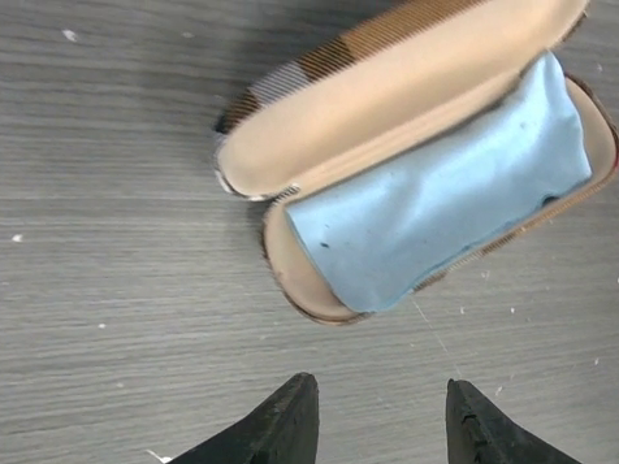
Straight-line range from the fingertips to the light blue cloth at pixel 382,228: 101 mm.
The Euclidean distance from the gripper fingertips to the tan plaid case at pixel 375,65 is 102 mm.
